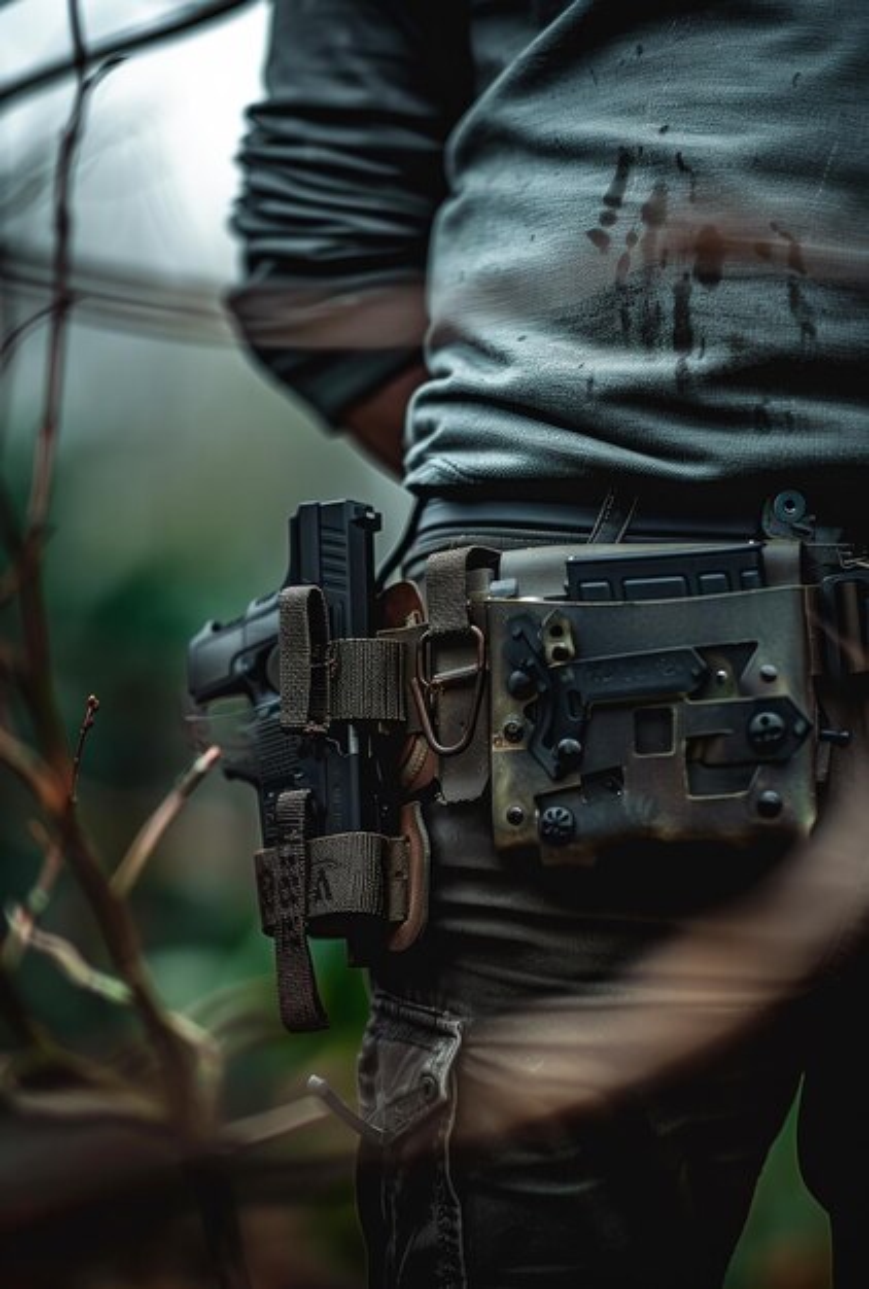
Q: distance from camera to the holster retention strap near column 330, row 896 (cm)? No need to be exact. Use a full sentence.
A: The holster retention strap near column 330, row 896 sits 109 cm from the camera.
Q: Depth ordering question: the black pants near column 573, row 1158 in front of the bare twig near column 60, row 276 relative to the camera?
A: Yes
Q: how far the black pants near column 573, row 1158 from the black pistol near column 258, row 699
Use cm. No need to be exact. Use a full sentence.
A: In the real scene, the black pants near column 573, row 1158 and the black pistol near column 258, row 699 are separated by 28 cm, point to point.
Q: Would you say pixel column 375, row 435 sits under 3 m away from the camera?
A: Yes
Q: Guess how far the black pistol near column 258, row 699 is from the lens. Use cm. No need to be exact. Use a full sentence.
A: Looking through the camera, the black pistol near column 258, row 699 is about 118 cm away.
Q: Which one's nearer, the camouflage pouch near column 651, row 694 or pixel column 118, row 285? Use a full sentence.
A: Between the camouflage pouch near column 651, row 694 and pixel column 118, row 285, the lens is nearest to the camouflage pouch near column 651, row 694.
